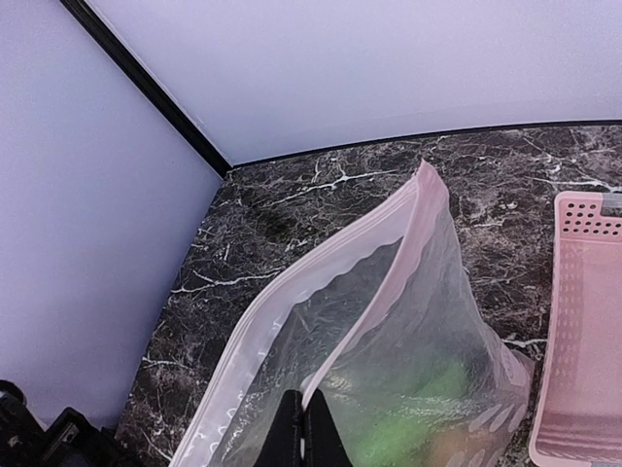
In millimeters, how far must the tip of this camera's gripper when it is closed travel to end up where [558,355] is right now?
359

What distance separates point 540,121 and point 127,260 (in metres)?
0.870

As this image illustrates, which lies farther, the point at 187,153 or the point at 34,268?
the point at 187,153

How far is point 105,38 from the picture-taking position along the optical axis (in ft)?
1.845

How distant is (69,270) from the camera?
53.7 centimetres

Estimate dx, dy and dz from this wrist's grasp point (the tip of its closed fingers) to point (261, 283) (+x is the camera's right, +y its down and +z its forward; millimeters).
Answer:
(-70, 33, 475)

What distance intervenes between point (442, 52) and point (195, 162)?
0.633 m

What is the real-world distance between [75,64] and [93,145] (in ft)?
0.622

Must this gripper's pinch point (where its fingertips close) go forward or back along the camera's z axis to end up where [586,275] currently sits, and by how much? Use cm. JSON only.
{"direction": "forward", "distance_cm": 21.6}

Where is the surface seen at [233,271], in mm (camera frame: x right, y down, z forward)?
(-129, 71, 619)

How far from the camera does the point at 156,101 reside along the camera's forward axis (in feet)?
2.301

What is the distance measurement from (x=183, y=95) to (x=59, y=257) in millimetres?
453

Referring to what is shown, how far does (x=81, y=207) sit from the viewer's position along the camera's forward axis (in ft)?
1.853

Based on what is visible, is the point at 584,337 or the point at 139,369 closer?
the point at 584,337

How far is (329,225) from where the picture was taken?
1.872ft

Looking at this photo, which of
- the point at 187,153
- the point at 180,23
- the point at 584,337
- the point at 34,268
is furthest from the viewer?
the point at 187,153

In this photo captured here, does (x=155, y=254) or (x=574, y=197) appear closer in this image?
(x=574, y=197)

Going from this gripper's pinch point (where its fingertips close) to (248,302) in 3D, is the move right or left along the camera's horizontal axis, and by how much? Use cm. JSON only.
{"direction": "left", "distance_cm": 9.3}

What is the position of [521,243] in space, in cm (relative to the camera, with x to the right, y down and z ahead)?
(29.6, 1.3, 38.3)

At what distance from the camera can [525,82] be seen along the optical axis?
43.2cm

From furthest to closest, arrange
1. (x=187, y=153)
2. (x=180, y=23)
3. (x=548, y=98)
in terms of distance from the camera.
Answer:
(x=187, y=153) → (x=180, y=23) → (x=548, y=98)

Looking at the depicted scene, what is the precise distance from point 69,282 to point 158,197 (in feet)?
0.946

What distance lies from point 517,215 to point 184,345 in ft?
1.976

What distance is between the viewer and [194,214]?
2.657 ft

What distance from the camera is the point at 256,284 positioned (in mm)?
575

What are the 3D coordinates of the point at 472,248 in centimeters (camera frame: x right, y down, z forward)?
(23.5, 2.0, 41.7)

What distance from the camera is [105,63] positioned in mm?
594
